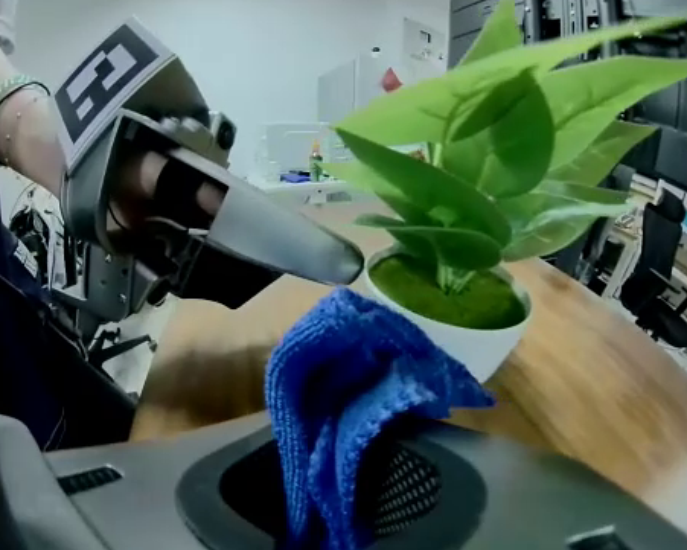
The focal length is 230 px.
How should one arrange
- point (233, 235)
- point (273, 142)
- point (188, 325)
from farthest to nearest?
point (273, 142), point (188, 325), point (233, 235)

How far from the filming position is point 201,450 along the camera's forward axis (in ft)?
0.169

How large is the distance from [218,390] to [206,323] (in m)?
0.087

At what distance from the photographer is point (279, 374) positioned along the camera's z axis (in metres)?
0.066

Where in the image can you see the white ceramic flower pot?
(485, 351)

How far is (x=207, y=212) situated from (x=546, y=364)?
28.7cm

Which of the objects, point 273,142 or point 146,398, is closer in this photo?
point 146,398

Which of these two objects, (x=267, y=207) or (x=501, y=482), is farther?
(x=267, y=207)

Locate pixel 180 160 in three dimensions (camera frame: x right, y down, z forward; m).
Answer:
(-0.069, -0.050, 0.082)

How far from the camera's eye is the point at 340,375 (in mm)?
76

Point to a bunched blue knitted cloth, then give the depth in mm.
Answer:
[352,364], 75 mm

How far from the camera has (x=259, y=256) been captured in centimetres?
10.1

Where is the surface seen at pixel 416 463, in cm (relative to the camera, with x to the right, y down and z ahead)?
(2.4, 6.0, 5.8)

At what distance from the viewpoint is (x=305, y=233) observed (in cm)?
10.4

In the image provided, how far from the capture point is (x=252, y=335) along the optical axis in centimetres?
19.8

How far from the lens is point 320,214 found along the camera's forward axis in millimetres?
570

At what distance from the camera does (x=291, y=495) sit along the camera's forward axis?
61mm

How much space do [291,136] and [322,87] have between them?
103.9cm

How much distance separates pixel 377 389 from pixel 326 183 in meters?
1.002
